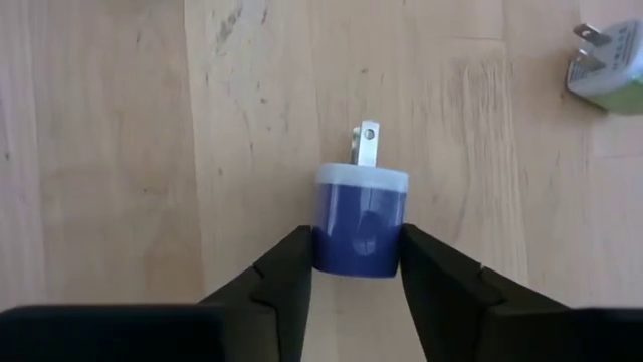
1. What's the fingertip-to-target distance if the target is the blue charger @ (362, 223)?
About 1.5 centimeters.
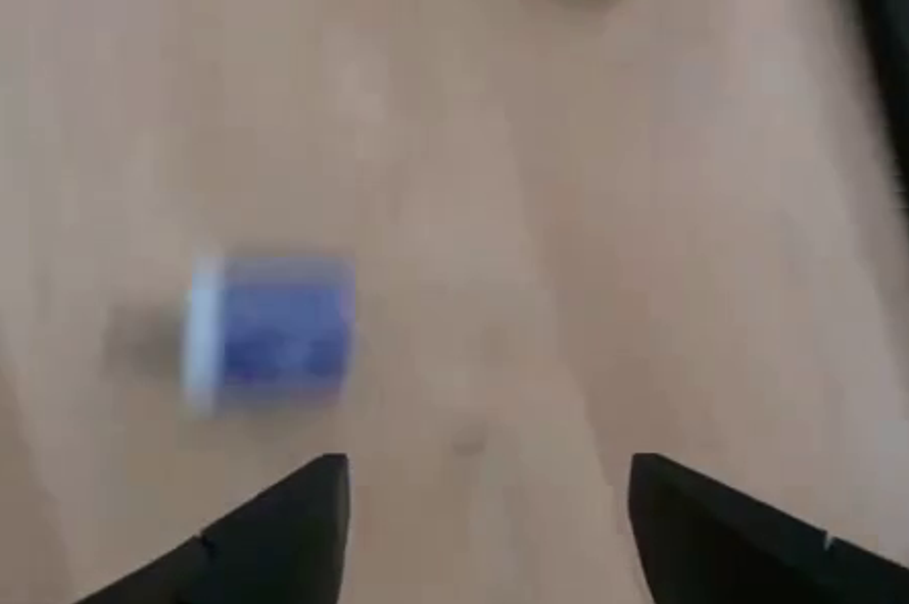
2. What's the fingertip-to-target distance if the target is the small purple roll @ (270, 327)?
About 5.6 centimeters.
